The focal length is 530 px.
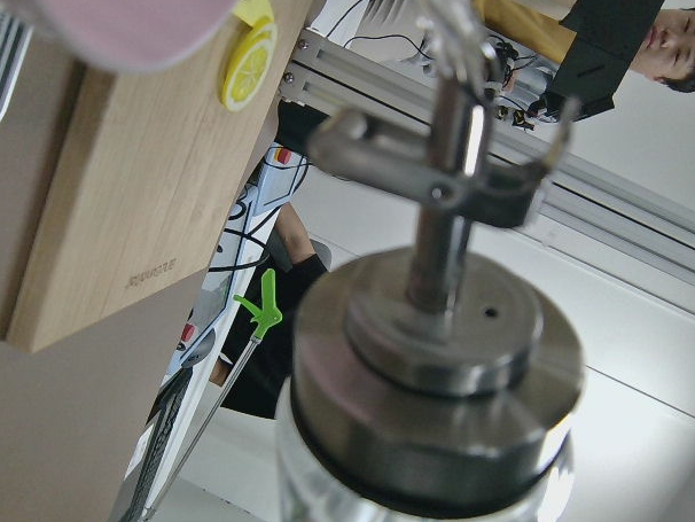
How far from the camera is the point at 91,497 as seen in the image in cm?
57.1

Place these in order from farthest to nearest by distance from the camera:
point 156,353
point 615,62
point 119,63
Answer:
point 615,62
point 156,353
point 119,63

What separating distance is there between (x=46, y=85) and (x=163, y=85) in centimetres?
7.2

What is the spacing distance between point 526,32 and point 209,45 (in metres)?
1.283

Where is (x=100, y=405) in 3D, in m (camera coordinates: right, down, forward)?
(-0.221, 0.129, 0.474)

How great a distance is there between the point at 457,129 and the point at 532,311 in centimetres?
7.5

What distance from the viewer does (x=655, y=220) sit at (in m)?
0.493

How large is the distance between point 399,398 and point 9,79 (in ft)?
0.584

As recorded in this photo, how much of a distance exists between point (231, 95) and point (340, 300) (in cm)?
23.3

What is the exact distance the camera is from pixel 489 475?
168 mm

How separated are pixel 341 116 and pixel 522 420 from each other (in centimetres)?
11.4

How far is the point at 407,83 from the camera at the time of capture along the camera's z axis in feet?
1.653

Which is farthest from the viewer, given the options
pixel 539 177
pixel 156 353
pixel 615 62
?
pixel 615 62

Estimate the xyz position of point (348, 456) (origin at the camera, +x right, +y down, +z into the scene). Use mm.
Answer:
(0, 64, 175)

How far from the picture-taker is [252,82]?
0.398 m

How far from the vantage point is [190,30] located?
0.298ft

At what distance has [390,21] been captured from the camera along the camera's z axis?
1.334m

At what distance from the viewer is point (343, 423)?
17.2 cm

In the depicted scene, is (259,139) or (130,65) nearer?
(130,65)

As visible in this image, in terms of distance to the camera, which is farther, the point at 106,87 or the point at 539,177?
the point at 106,87

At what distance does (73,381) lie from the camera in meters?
0.403

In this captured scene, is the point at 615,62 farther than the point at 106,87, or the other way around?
the point at 615,62

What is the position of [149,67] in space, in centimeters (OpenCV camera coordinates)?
(-3.0, -3.0, 8.1)
